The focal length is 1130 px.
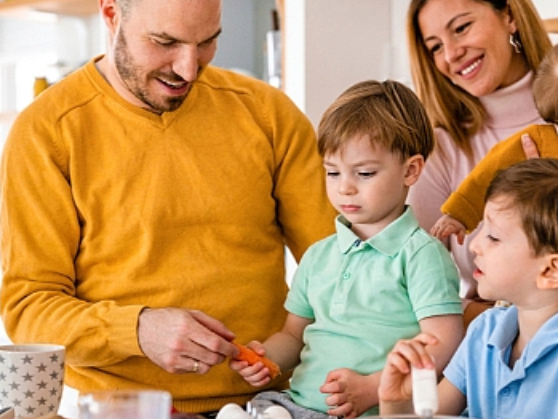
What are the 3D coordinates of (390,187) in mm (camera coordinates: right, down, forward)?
(173, -34, 1778)

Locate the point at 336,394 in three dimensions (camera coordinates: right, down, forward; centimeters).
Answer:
(8, 27, 165)

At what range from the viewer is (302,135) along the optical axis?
200 cm

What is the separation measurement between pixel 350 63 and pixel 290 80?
220 mm

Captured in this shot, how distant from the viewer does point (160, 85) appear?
72.2 inches

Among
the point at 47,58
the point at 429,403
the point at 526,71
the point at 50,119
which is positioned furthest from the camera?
the point at 47,58

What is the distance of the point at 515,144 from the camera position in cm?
200

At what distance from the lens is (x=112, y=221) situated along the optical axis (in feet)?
5.98

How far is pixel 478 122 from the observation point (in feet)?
7.23

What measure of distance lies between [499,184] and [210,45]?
57 cm

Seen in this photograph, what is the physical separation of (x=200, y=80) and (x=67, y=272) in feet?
1.40

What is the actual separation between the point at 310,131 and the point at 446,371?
59cm

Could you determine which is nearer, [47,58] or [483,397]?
[483,397]

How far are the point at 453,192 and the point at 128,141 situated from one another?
63cm

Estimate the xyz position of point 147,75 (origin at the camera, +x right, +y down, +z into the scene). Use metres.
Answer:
(-0.21, -0.22, 1.82)

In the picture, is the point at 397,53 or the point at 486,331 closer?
the point at 486,331

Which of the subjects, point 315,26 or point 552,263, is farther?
point 315,26

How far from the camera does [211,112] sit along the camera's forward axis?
194cm

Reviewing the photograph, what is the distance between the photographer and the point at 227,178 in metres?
1.90

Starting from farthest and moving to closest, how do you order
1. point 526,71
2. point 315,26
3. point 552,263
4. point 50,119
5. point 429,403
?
point 315,26, point 526,71, point 50,119, point 552,263, point 429,403

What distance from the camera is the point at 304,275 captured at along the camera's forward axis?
1.87m

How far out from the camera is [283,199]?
77.8 inches

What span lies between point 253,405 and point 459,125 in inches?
30.1
